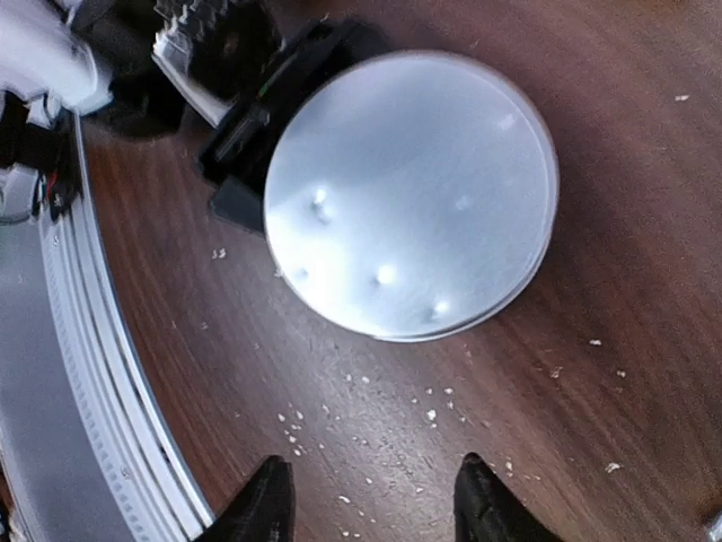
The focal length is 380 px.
1. distance left right from fingers to the silver lid? Roughly is fine.
1 centimetre right
2. How far does the hand need to go straight ahead to be even with the silver lid?
(a) 2 centimetres (b) 4 centimetres
b
3. Which direction along the image's vertical axis must the gripper shift to point at the silver lid?
(a) down (b) up
b
